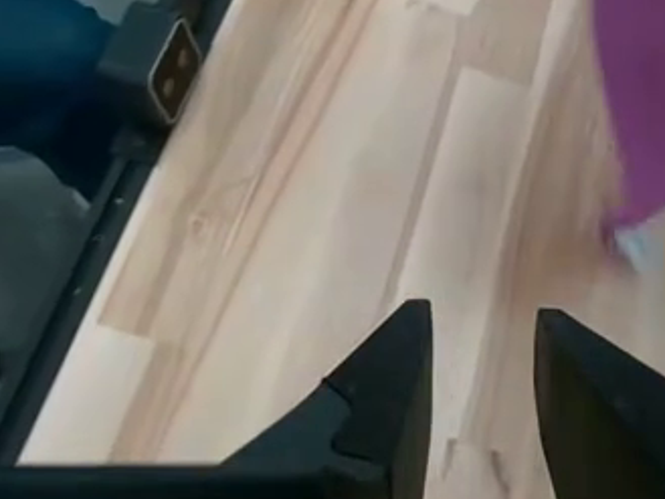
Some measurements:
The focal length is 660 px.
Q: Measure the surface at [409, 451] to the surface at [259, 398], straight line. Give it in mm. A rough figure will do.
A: 261 mm.
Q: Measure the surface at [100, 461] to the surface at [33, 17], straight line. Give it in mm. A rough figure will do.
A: 492 mm.
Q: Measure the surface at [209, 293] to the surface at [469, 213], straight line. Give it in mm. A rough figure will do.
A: 143 mm.
